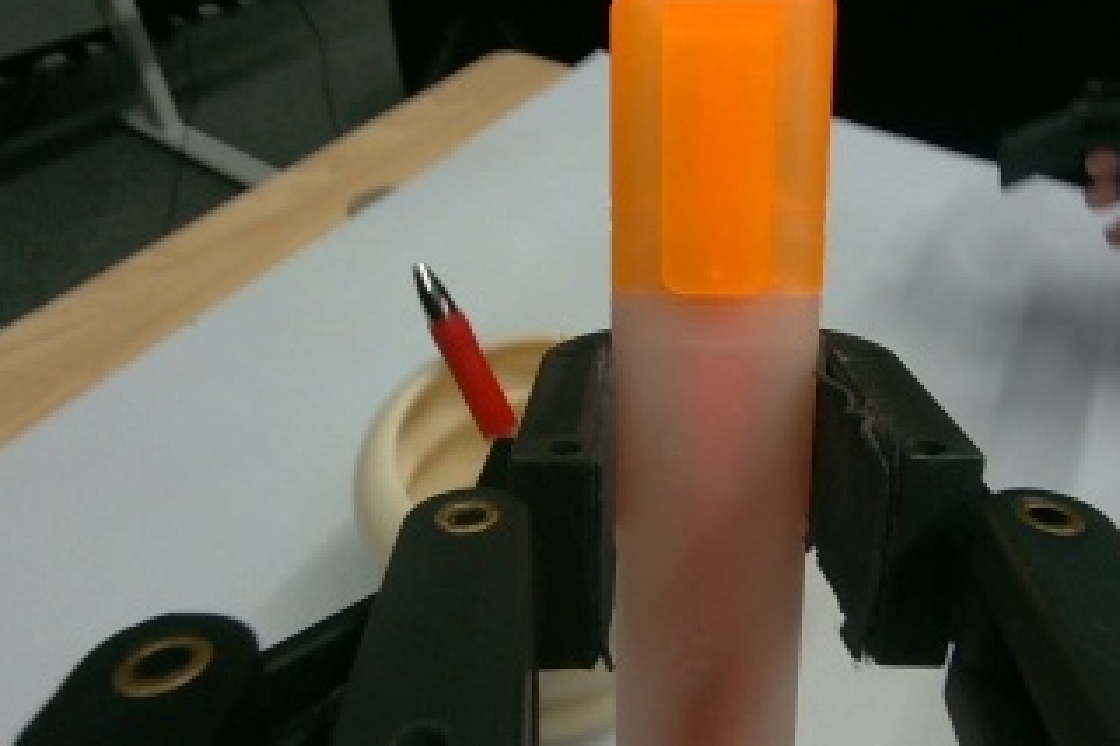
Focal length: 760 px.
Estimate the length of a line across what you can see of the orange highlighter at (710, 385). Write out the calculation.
Real span ≈ 2.1 cm
Endpoints: (617, 385), (810, 385)
Span in pixels = 810 − 617 = 193 px
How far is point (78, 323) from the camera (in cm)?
39.5
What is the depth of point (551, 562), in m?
0.075
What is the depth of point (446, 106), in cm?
59.2
